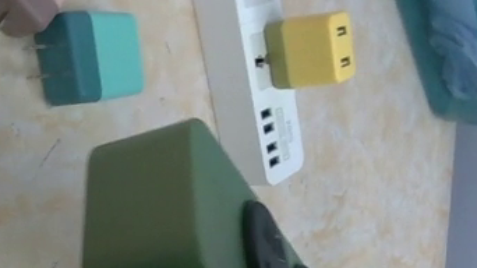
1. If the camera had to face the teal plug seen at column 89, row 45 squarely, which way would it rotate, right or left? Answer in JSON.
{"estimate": "left"}
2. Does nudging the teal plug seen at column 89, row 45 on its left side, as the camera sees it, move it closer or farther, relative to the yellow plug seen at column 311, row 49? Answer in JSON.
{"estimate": "closer"}
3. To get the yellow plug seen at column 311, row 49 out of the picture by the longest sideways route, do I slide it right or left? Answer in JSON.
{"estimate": "left"}
